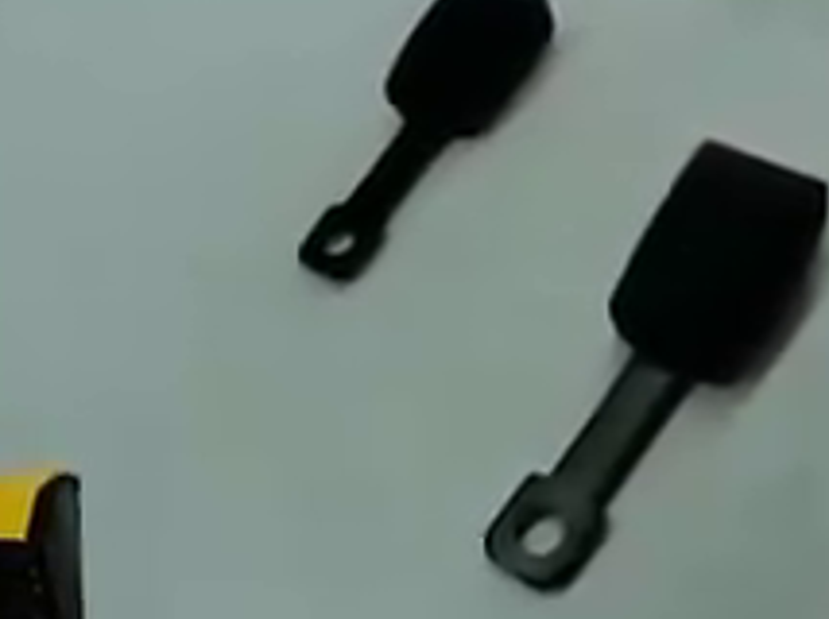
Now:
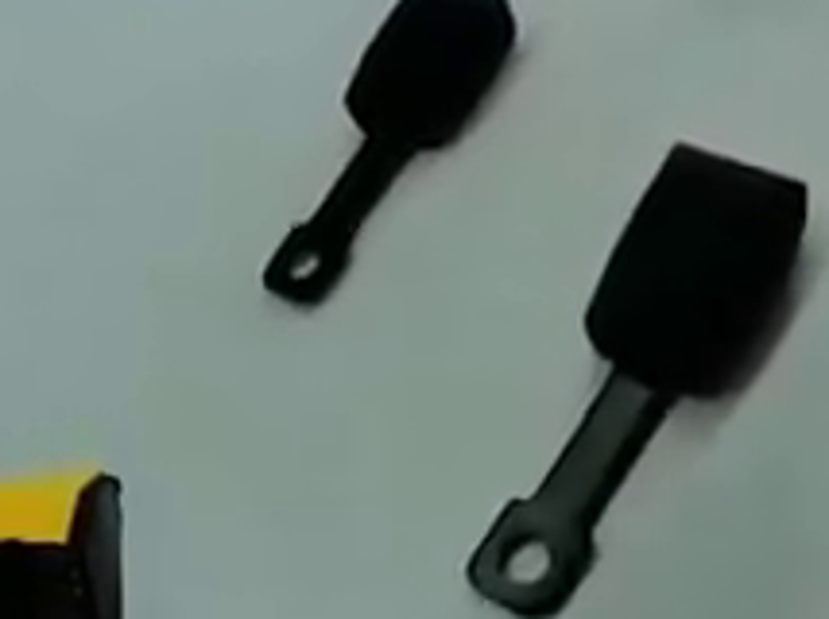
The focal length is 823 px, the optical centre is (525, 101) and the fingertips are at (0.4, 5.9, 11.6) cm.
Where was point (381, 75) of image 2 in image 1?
[420, 65]
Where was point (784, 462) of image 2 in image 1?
[801, 451]
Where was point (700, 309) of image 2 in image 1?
[721, 299]
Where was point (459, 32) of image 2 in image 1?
[498, 26]
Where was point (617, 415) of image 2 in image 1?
[637, 398]
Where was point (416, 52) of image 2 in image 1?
[455, 44]
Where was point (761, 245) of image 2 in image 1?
[782, 241]
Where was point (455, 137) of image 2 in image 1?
[490, 127]
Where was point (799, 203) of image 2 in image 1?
[821, 202]
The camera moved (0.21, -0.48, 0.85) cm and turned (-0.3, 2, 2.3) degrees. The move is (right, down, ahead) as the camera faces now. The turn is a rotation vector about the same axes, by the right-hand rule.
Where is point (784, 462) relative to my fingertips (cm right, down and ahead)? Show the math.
Match in image 1: (801, 451)
Lens distortion: significant, but it mostly cancels in the depth
Corrected for the turn = (801, 451) rotated by (0.3, -2, -2.3) degrees = (782, 431)
Parallax in y = 431 - 462 = -31 px
Pixels from centre = 431 - 101 = 330 px
Depth = (focal length · move down - pixels from centre · move ahead) / parallax = (823 · (-0.48) - 330 · 0.85) / (-31) = (-395.04 - 280.5) / (-31) = -675.54 / (-31) = 21.8 cm
Right of the camera ≈ 7.6 cm
Down from the camera ≈ 10.7 cm
Offset = (right, down, depth) - fingertips = (7.6, 10.7, 21.8) - (0.4, 5.9, 11.6) = (7.2, 4.8, 10.2) cm
If I closed now, would that point be between the fingertips? no
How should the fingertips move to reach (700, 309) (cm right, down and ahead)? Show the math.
Match in image 1: (721, 299)
Lens distortion: small
Corrected for the turn = (721, 299) rotated by (0.3, -2, -2.3) degrees = (698, 286)
Parallax in y = 286 - 309 = -23 px
Pixels from centre = 286 - 101 = 185 px
Depth = (focal length · move down - pixels from centre · move ahead) / parallax = (823 · (-0.48) - 185 · 0.85) / (-23) = (-395.04 - 157.25) / (-23) = -552.29 / (-23) = 24.0 cm
Right of the camera ≈ 5.3 cm
Down from the camera ≈ 6.3 cm
Offset = (right, down, depth) - fingertips = (5.3, 6.3, 24.0) - (0.4, 5.9, 11.6) = (4.9, 0.4, 12.4) cm
If I closed now, would that point be between the fingertips? no
